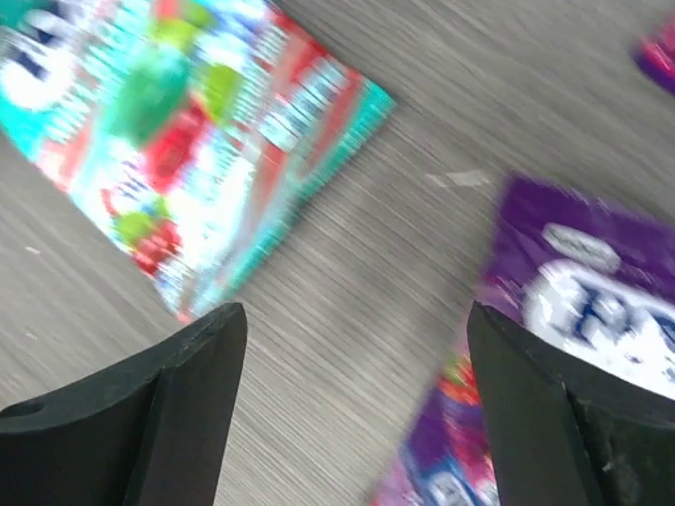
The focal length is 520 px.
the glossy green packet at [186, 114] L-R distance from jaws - 7 cm left
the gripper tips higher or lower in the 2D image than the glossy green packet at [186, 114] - lower
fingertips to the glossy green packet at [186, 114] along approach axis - 10 cm
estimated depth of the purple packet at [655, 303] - 17 cm
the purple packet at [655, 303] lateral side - right
